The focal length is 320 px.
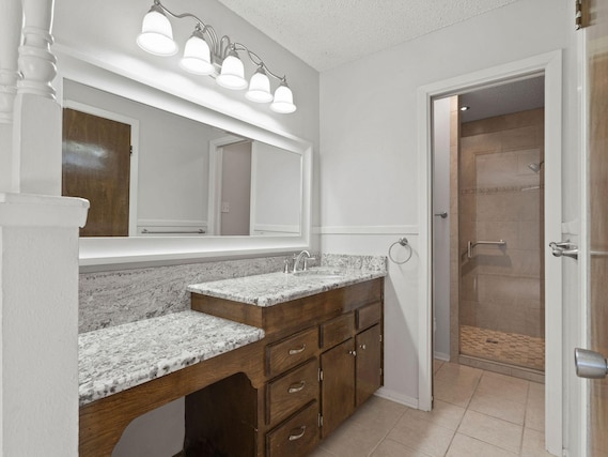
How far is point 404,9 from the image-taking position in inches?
73.7

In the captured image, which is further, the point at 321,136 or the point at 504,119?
the point at 504,119

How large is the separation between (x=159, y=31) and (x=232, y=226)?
0.99 m

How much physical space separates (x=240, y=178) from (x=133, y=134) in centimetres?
64

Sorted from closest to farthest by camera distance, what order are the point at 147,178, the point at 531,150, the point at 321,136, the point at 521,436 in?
the point at 147,178 < the point at 521,436 < the point at 321,136 < the point at 531,150

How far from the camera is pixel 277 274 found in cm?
207

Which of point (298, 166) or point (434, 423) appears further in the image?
point (298, 166)

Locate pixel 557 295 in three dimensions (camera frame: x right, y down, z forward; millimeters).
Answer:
(1341, 356, 1696)

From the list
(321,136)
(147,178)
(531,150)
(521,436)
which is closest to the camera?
(147,178)

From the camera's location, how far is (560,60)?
1.69 metres

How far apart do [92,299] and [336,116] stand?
2009 millimetres

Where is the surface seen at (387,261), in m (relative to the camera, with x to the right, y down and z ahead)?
(0.58, 0.23, 2.23)

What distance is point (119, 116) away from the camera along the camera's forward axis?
1378mm

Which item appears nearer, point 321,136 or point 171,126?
point 171,126

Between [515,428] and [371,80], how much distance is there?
2.40m

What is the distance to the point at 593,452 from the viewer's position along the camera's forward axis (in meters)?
0.63

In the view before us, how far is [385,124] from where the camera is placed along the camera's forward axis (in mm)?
2243

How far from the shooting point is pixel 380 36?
2.13m

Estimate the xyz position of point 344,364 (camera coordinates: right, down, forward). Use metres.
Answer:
(0.23, 0.77, 1.80)

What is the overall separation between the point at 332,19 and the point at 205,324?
189 cm

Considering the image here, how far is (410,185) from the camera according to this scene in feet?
7.01

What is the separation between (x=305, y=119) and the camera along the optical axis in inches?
95.3

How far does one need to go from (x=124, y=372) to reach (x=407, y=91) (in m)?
2.21
